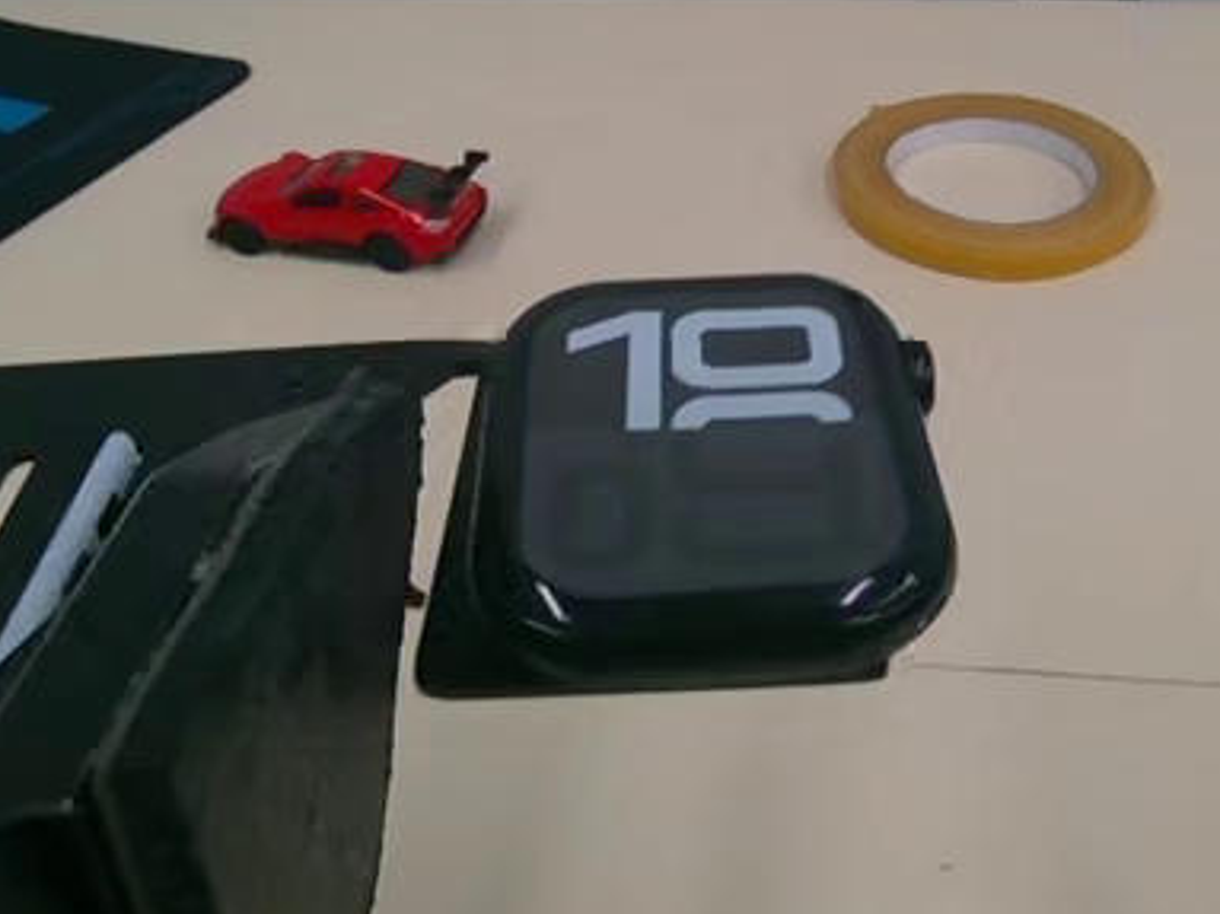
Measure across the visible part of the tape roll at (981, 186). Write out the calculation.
Real size: about 11.4 cm
Opposite edges: (832, 186), (1151, 186)
Apparent size = 1151 - 832 = 319 px
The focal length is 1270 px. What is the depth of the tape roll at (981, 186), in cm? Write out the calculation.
Depth = focal length * real size / apparent size = 1270 * 11.4 / 319 = 45.4 cm
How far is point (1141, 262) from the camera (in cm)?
43.7
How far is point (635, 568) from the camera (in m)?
0.096
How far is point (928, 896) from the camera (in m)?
0.254
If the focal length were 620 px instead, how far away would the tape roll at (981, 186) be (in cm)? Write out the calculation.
Depth = focal length * real size / apparent size = 620 * 11.4 / 319 = 22.2 cm
